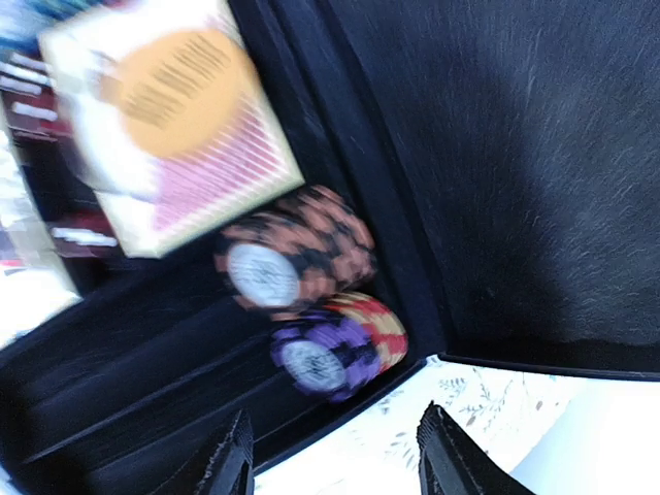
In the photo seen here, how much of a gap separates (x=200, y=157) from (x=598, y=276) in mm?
147

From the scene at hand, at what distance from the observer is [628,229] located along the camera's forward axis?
3.40 inches

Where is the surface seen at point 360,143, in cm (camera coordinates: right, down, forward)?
(1.1, -3.9, 13.1)

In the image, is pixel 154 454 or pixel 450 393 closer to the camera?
pixel 154 454

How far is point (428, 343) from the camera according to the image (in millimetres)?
157

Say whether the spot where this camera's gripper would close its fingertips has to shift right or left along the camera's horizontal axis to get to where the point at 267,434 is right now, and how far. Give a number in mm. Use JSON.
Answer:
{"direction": "left", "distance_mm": 32}

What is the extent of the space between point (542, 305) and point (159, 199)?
15.3 centimetres

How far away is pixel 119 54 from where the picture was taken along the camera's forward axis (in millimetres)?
103

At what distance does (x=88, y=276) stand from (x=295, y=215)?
3.33 inches

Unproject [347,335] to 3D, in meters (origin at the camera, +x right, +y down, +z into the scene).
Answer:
(0.006, 0.036, 0.137)

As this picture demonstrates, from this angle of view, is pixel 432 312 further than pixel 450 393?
No

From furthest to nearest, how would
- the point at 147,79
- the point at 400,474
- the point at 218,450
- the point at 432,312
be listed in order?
the point at 400,474, the point at 432,312, the point at 147,79, the point at 218,450

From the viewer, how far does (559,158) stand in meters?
0.096

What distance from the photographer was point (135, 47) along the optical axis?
10.5 centimetres

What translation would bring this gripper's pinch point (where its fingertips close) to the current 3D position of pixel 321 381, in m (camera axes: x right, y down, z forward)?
(-0.006, 0.006, 0.050)

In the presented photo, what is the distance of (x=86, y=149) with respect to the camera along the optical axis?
0.103m

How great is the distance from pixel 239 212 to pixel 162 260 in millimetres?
34

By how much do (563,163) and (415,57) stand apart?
0.206 feet

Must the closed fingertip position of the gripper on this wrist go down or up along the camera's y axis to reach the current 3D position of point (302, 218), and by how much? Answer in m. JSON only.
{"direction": "up", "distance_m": 0.062}

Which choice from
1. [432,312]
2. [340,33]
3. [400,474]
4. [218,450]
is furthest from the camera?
[400,474]

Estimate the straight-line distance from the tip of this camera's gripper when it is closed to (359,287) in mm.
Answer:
64

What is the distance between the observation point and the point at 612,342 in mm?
106

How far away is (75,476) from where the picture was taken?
0.371ft

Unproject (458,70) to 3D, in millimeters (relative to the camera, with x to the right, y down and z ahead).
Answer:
(43, -59, 104)

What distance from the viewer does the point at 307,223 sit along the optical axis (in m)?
0.129

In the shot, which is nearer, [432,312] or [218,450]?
[218,450]

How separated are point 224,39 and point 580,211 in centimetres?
13.8
